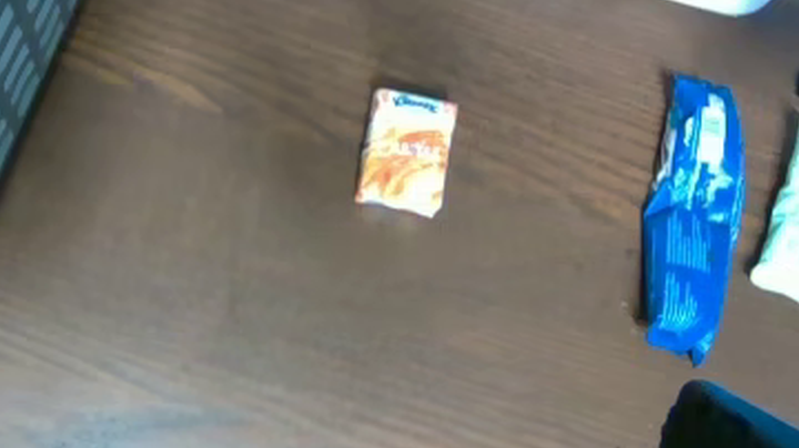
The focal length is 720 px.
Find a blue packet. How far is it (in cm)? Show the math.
Position in the image: (698, 189)
Opposite edges: (665, 347), (719, 86)
Apparent size = sqrt((719 - 665)**2 + (347 - 86)**2) = 267 px
True size ~ 18.3 cm
Depth = focal length * true size / apparent size = 720 * 18.3 / 267 = 49.3 cm
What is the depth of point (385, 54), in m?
0.506
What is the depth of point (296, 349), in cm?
44.7
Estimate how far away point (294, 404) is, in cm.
43.8
